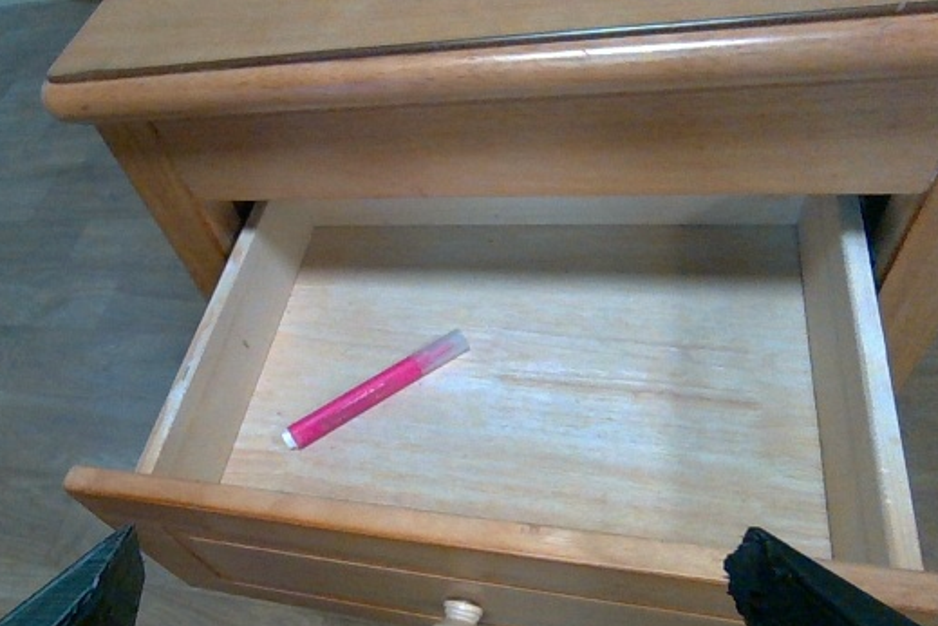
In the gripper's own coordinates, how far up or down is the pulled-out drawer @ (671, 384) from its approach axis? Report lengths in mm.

Move 135 millimeters down.

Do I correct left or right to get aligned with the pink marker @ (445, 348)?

The pink marker @ (445, 348)? right.

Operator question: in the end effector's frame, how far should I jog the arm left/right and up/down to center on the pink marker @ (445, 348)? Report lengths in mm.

Move 41 millimeters right and 135 millimeters down.

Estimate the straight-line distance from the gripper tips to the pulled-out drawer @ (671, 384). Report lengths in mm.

The gap is 351 millimeters.

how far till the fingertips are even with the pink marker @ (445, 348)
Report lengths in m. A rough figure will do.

The pink marker @ (445, 348) is 0.32 meters ahead.

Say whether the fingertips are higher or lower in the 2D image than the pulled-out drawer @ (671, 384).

In the 2D image, the fingertips appear lower than the pulled-out drawer @ (671, 384).

